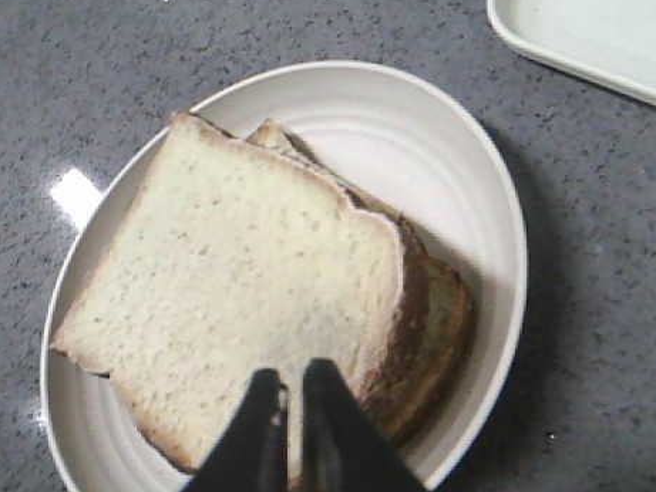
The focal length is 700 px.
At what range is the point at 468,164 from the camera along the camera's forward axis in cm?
24.9

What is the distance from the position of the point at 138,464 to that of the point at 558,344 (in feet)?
0.526

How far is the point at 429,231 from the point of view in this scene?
0.840 feet

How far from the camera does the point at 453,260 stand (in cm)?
24.6

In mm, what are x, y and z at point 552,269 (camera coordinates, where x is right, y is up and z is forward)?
(74, -8, 238)

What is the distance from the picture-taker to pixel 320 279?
212 mm

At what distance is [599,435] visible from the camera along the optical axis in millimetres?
210

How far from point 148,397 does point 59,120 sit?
0.230 meters

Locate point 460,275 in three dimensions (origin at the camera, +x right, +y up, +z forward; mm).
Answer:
(45, -10, 242)

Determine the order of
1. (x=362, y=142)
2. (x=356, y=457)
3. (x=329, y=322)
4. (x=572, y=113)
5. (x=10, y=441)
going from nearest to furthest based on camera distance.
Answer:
(x=356, y=457) → (x=329, y=322) → (x=572, y=113) → (x=362, y=142) → (x=10, y=441)

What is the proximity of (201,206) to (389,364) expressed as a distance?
0.096 meters

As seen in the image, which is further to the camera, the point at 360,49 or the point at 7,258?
the point at 7,258

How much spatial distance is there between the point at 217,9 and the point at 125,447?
0.237 meters

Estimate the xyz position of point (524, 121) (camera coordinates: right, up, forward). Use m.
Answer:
(0.074, 0.047, 0.268)

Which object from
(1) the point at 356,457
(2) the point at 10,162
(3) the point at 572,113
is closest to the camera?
(1) the point at 356,457

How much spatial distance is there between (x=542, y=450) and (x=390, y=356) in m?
0.058

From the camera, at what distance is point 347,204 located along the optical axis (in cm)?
21.5

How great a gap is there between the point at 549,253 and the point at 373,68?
3.85 inches

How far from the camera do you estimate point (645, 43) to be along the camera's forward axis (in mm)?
255

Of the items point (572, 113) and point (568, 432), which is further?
point (572, 113)

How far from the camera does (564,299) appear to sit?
0.232 metres

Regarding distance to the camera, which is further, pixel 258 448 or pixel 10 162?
pixel 10 162

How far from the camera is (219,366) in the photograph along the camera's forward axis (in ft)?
0.730
